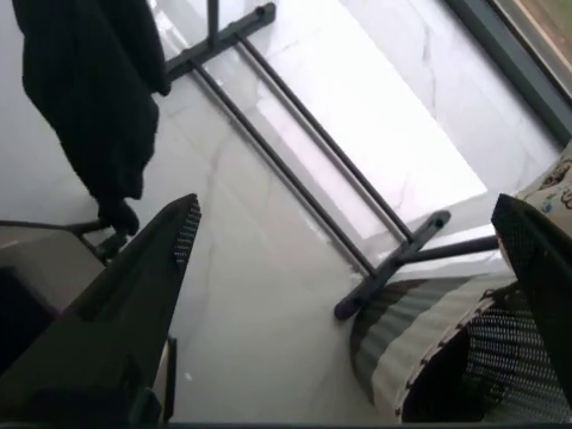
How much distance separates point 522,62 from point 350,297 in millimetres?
839

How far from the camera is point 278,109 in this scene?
100.7cm

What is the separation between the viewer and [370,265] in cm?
95.9

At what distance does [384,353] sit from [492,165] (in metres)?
0.73

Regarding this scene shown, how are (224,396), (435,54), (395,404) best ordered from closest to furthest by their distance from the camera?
(395,404), (224,396), (435,54)

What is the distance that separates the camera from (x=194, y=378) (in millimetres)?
867

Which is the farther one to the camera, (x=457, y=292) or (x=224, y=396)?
(x=224, y=396)

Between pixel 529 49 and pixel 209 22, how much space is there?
892 millimetres

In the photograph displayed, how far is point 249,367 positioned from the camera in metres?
0.89

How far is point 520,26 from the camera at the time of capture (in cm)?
104.8

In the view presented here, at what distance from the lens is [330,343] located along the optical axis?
36.41 inches

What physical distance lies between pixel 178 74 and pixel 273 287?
0.57m

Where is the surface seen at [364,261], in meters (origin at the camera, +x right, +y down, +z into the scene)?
(0.196, 0.117, 0.956)

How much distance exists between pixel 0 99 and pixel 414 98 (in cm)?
101.4

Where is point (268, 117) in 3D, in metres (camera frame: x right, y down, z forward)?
(-0.042, -0.248, 0.998)

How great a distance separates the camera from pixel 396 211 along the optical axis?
1003mm

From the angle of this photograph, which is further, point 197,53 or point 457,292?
point 197,53

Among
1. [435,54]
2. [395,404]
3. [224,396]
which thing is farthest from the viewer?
[435,54]

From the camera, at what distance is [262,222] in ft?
3.12

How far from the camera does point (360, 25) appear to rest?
108.8 cm

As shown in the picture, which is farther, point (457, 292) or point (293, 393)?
point (293, 393)

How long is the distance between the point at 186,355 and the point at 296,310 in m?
0.26

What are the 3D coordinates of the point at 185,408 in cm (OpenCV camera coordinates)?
(-21.6, 41.9, 84.9)
